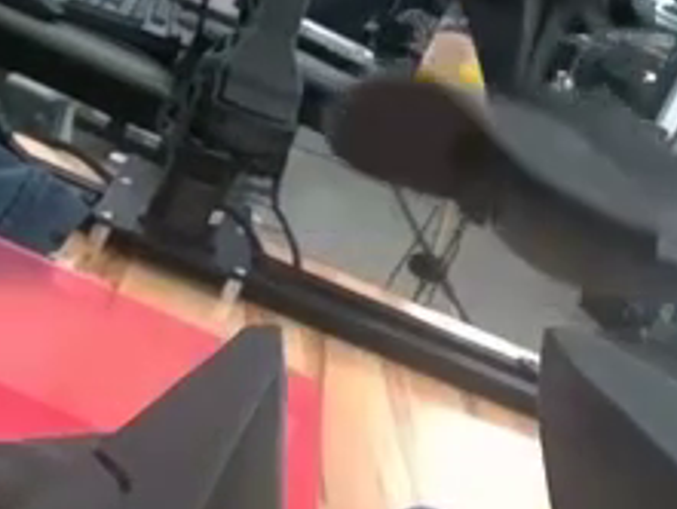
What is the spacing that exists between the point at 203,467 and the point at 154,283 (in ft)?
2.199

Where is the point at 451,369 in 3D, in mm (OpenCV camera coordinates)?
(94, 94, 834)

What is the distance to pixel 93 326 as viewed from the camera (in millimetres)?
501

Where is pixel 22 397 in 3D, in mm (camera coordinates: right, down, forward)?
(-162, 72, 510)

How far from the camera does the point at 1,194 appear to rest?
2.116ft

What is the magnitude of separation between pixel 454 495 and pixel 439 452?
0.175 feet

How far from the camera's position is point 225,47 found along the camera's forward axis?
737 mm

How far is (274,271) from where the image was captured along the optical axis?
81.6cm

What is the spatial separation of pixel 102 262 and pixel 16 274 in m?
0.226

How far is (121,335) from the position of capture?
0.503 meters

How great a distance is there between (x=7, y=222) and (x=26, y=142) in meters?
0.236

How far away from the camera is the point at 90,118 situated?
3.549 ft

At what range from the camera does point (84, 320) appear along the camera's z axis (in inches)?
19.70

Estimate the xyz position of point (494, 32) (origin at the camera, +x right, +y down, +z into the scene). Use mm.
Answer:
(78, -111, 489)

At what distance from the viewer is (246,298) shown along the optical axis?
31.10 inches

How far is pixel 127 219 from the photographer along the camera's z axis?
2.503ft
